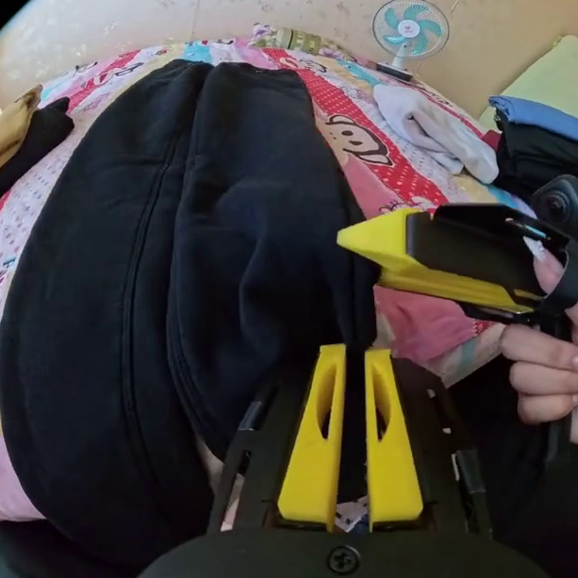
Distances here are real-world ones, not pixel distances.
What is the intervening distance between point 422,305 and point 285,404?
197mm

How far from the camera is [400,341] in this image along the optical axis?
8.41 inches

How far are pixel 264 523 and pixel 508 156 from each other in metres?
0.753

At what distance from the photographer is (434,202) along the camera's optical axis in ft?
1.155

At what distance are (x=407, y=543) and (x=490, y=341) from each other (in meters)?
0.303

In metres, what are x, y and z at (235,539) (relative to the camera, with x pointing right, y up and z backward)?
(-0.016, -0.052, -0.041)

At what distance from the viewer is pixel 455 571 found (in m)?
0.024

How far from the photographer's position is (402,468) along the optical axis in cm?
5.7

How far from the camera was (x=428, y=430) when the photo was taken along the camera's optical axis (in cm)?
6.6

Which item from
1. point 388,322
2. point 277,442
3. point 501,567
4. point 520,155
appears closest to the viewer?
point 501,567

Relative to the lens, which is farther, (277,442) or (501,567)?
(277,442)

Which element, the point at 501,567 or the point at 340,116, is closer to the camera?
the point at 501,567

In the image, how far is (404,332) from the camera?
0.716 feet

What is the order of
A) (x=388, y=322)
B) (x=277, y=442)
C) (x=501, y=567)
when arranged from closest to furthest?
1. (x=501, y=567)
2. (x=277, y=442)
3. (x=388, y=322)

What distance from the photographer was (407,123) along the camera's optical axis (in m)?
0.469

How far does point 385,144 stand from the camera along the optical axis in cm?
47.6

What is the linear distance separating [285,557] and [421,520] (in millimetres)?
35

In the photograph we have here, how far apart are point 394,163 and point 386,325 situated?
0.349 m

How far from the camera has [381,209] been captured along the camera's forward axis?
31.9cm

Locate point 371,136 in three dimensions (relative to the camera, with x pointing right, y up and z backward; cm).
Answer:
(14.4, 31.7, -48.9)

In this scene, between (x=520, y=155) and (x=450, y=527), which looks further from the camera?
(x=520, y=155)

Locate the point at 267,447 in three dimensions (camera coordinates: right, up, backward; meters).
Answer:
(-0.009, -0.047, -0.071)

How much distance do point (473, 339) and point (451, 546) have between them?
27.3cm
